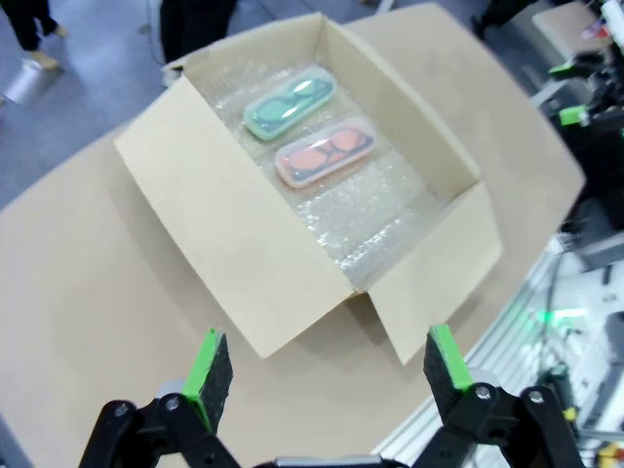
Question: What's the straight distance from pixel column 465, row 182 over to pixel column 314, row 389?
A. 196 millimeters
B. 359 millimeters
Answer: B

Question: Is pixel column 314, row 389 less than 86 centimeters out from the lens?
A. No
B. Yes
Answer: B

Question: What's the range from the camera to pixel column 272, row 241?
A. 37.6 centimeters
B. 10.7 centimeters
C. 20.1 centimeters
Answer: A

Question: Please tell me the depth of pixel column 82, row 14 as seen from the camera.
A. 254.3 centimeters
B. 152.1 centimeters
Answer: B

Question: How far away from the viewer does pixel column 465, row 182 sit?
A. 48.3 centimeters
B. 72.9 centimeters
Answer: A

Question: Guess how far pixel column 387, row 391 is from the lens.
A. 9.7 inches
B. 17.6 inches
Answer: B

